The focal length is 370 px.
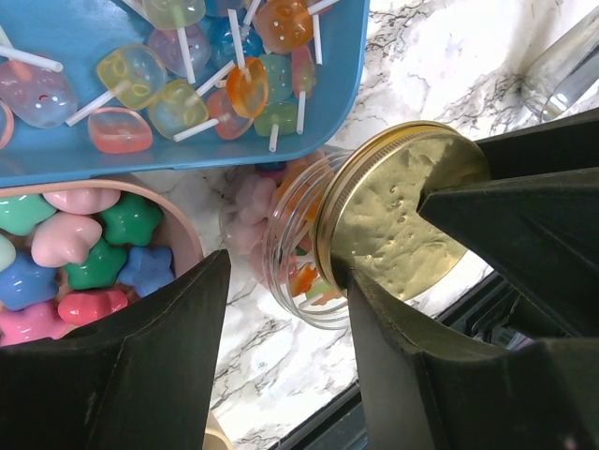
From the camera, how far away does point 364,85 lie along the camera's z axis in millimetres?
214

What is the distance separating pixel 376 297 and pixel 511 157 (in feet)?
0.318

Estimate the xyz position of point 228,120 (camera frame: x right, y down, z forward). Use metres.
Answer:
(-0.031, -0.046, 0.155)

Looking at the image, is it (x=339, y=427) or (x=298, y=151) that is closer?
(x=298, y=151)

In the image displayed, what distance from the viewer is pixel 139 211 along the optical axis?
0.148 m

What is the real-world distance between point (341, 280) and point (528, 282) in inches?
2.64

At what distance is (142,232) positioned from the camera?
0.496 feet

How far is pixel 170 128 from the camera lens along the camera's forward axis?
0.147 meters

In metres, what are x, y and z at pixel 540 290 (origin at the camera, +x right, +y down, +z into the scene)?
(0.083, 0.021, 0.127)

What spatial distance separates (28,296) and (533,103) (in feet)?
1.169

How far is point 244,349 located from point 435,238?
13.8 centimetres

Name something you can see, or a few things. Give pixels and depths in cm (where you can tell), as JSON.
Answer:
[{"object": "small glass jar", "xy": [281, 235]}, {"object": "gold lid", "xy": [393, 216], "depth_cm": 14.5}]

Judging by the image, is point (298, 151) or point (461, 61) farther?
point (461, 61)

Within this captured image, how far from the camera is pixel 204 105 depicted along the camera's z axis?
0.492ft

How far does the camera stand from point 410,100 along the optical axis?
0.240 meters

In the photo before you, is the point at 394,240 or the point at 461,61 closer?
the point at 394,240

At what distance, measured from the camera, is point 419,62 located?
0.765ft

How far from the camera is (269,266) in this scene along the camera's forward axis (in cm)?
16.6
